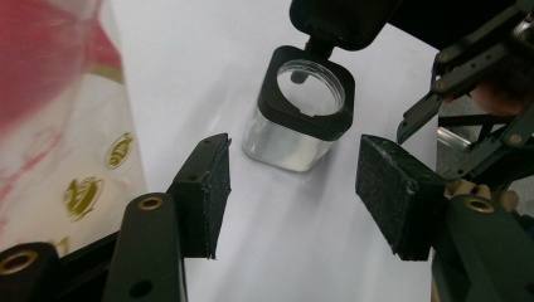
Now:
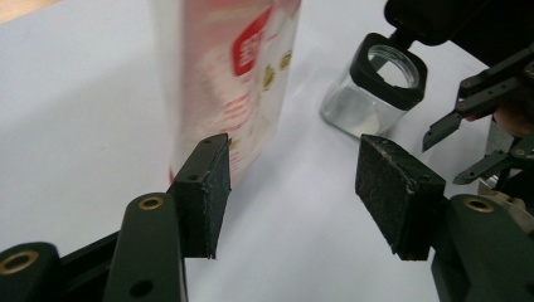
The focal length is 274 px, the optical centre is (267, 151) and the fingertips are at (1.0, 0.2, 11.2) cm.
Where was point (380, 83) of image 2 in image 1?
[296, 116]
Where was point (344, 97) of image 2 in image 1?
[264, 131]
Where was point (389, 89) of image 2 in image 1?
[309, 122]
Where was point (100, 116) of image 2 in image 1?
out of view
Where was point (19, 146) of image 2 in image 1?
out of view
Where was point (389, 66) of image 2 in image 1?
[311, 81]
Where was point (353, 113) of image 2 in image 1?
[279, 145]
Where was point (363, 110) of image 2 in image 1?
[287, 143]
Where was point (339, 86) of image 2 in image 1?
[254, 118]
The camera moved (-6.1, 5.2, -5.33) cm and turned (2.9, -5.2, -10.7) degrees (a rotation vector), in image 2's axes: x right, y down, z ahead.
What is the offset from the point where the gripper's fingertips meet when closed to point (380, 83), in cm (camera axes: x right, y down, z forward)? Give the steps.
In image 1: (296, 116)
Lens distortion: small
Corrected for the turn = (296, 116) rotated by (-2.9, 5.2, 10.7) degrees = (326, 138)
Disparity in y = 138 - 83 = 55 px
Pixels from centre = 138 - 151 = -13 px
Depth = (focal length * move down - pixels from centre * move ahead) / disparity = (274 * 5.2 - (-13) * (-5.33)) / 55 = (1424.8 - 69.29) / 55 = 1355.51 / 55 = 24.6 cm
Right of the camera = (x - centre x) * depth / focal length = (380 - 267) * 24.6 / 274 = 10.1 cm
Down from the camera = (y - centre y) * depth / focal length = (83 - 151) * 24.6 / 274 = -6.1 cm
From the fingertips = (right, down, depth) - fingertips = (10.1, -6.1, 24.6) - (1.0, 0.2, 11.2) = (9.1, -6.3, 13.4) cm
Between the fingers? no
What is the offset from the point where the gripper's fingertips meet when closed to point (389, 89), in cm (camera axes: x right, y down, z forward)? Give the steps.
In image 1: (309, 122)
Lens distortion: small
Corrected for the turn = (309, 122) rotated by (-2.9, 5.2, 10.7) degrees = (338, 146)
Disparity in y = 146 - 89 = 57 px
Pixels from centre = 146 - 151 = -5 px
Depth = (focal length * move down - pixels from centre * move ahead) / disparity = (274 * 5.2 - (-5) * (-5.33)) / 57 = (1424.8 - 26.65) / 57 = 1398.15 / 57 = 24.5 cm
Right of the camera = (x - centre x) * depth / focal length = (389 - 267) * 24.5 / 274 = 10.9 cm
Down from the camera = (y - centre y) * depth / focal length = (89 - 151) * 24.5 / 274 = -5.5 cm
From the fingertips = (right, down, depth) - fingertips = (10.9, -5.5, 24.5) - (1.0, 0.2, 11.2) = (9.9, -5.7, 13.3) cm
Between the fingers? no
